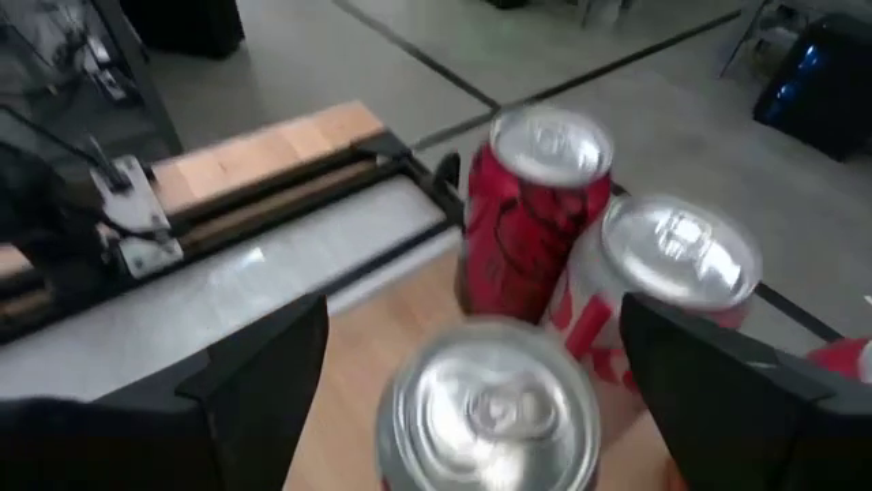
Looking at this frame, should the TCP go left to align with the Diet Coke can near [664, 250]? no
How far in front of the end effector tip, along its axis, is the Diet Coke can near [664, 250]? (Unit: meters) about 0.052m
